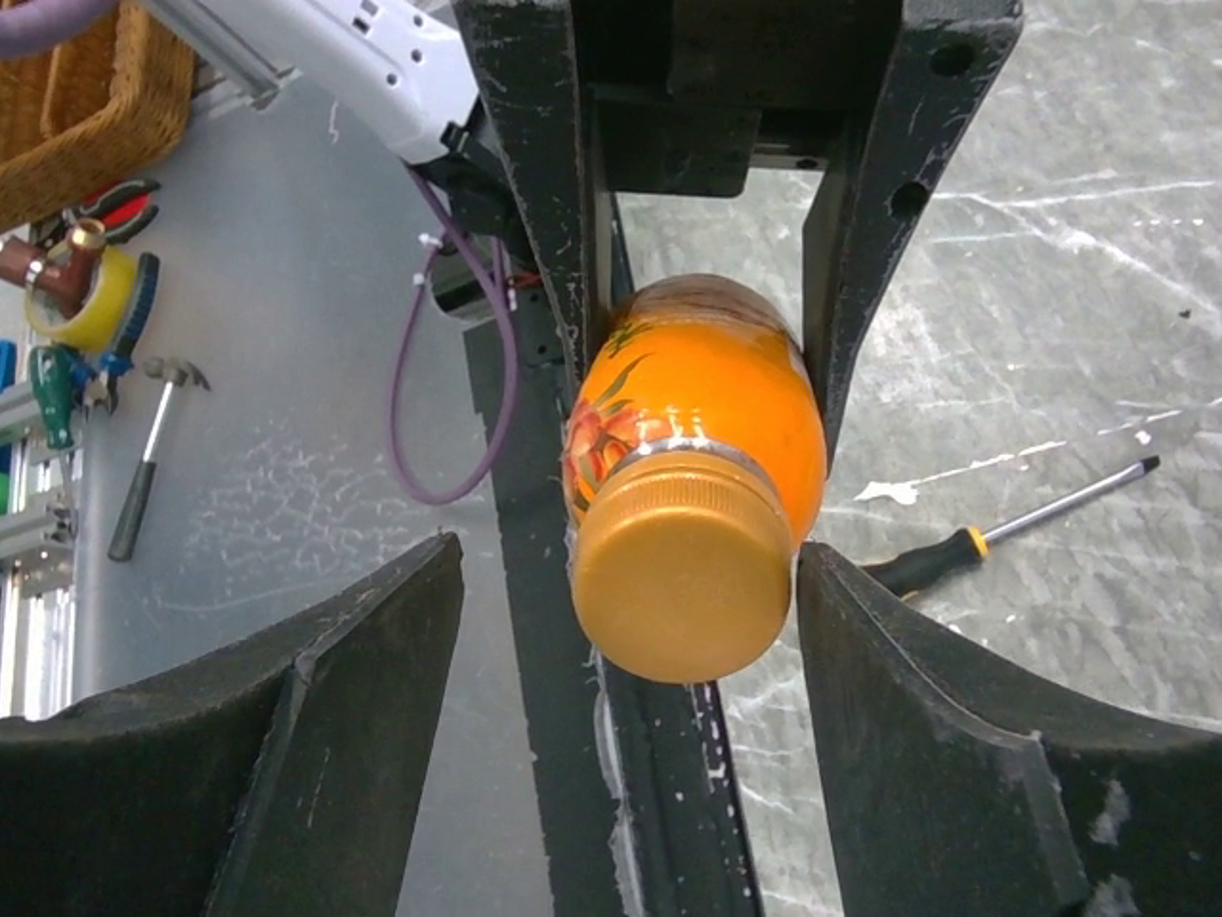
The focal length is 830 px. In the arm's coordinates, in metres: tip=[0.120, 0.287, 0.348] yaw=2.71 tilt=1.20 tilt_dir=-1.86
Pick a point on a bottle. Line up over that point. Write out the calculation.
Bottle: at (694, 447)
Where the gripper would land: (624, 558)
Offset right in the image ≈ 0.010 m
Offset up in the image ≈ 0.023 m
Image right, in the arm's axes = (cos(yaw), sin(yaw)) = (cos(2.71), sin(2.71)) = (-0.908, 0.418)
Image up, in the arm's axes = (-sin(yaw), cos(yaw)) = (-0.418, -0.908)
Move = offset right × image right + offset up × image up = 0.010 × (-0.908, 0.418) + 0.023 × (-0.418, -0.908) = (-0.019, -0.017) m
New position = tip + move = (0.120, 0.287) + (-0.019, -0.017) = (0.101, 0.270) m
Length of the move = √((-0.019)² + (-0.017)²) = 0.025 m
Lined up before moving (within 0.02 m)? 0.025 ≥ 0.02, so no
